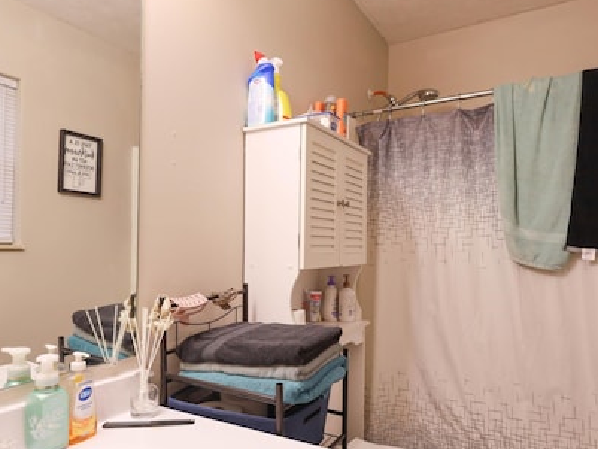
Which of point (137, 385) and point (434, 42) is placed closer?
point (137, 385)

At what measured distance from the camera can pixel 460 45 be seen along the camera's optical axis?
254 cm

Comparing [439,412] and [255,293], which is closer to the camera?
[255,293]

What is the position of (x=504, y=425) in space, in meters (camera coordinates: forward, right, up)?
(1.85, 0.84, -0.84)

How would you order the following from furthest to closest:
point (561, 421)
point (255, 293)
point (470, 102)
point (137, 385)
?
point (470, 102), point (561, 421), point (255, 293), point (137, 385)

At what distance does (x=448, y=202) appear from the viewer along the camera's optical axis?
2.01m

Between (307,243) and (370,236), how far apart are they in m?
0.92

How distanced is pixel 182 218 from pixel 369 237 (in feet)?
3.98

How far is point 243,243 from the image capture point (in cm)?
134

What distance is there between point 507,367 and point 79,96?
1877 millimetres

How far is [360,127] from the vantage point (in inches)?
88.0

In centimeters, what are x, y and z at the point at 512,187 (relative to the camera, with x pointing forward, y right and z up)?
(184, 84, 14)

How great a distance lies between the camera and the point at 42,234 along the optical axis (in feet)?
2.61

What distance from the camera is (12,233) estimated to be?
0.74 m

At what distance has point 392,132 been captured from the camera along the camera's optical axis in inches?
83.2

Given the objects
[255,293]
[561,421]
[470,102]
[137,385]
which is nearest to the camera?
[137,385]

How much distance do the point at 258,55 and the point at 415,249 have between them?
1136 millimetres

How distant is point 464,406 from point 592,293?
2.21 feet

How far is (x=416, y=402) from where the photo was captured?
198cm

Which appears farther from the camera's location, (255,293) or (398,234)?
(398,234)

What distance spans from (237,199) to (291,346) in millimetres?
555

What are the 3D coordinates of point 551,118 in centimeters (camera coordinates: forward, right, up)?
(180, 95, 40)

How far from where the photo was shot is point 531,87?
6.06 ft
